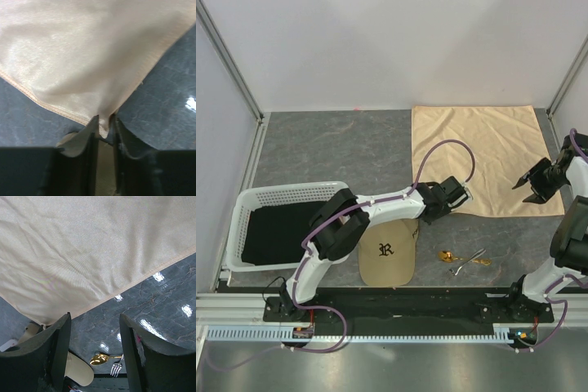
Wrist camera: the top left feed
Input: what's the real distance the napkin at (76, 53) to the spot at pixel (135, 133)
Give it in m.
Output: About 0.090 metres.
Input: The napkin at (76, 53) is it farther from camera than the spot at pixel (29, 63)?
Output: no
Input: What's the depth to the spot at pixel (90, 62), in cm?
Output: It's 13.3 centimetres away.
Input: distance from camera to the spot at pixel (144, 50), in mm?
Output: Roughly 113 millimetres from the viewpoint.
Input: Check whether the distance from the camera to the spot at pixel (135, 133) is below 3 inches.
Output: no
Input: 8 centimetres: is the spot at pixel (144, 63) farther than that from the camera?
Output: yes
